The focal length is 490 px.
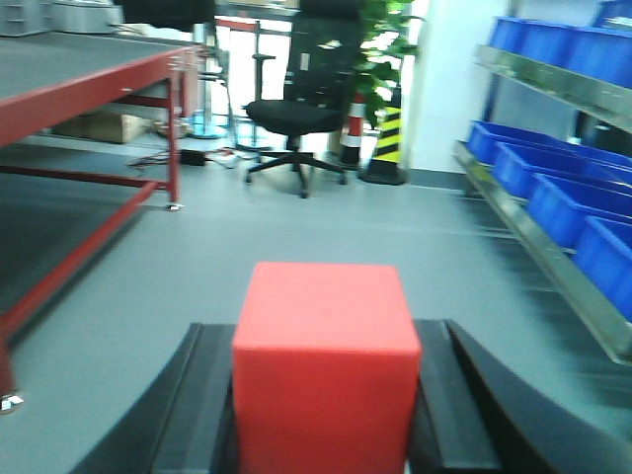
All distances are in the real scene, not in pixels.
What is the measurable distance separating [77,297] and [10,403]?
0.548 m

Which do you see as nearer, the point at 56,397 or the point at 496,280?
the point at 56,397

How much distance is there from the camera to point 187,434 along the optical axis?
0.076m

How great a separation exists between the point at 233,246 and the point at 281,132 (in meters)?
0.815

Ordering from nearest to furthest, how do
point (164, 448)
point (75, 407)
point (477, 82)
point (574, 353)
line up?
point (164, 448) → point (75, 407) → point (574, 353) → point (477, 82)

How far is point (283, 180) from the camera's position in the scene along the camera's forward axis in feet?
10.259

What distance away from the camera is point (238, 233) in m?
2.379

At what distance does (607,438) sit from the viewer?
0.070 meters

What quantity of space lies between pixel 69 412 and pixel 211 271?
81.5 cm

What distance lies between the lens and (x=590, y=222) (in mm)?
1498

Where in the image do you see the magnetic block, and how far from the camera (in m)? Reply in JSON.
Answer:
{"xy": [325, 360], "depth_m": 0.083}

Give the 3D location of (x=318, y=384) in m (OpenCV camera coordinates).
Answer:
(0.000, 0.028, 0.084)

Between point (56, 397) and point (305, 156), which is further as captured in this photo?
point (305, 156)

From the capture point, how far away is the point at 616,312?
1.310 meters

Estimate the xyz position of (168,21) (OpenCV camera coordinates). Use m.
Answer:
(-0.753, -1.008, 2.495)

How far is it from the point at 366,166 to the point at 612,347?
227.6cm

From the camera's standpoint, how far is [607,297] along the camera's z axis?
137.4 centimetres

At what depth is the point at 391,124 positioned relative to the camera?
10.247 ft
